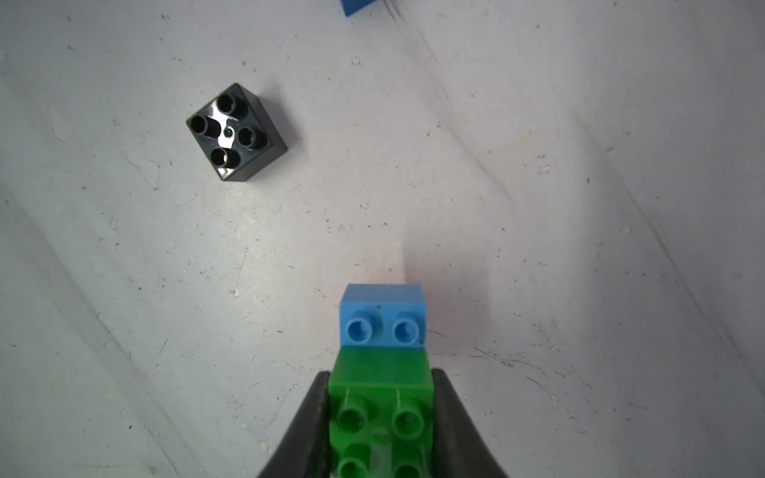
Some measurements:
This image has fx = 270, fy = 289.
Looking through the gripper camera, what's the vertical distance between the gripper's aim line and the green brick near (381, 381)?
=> up by 0.8 inches
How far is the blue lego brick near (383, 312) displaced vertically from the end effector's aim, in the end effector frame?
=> up by 1.0 inches
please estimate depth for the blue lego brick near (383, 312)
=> ~3.6 inches
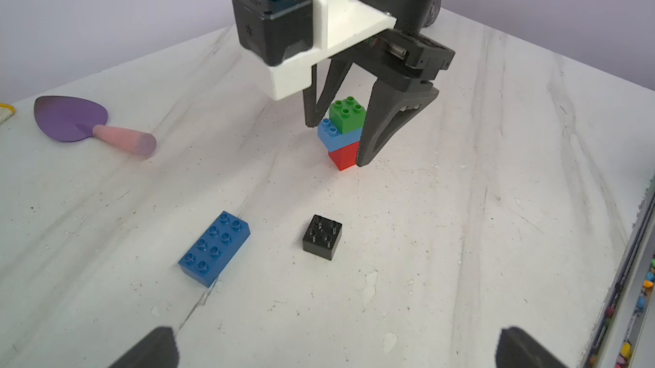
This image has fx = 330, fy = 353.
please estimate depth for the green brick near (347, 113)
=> ~14.6 inches
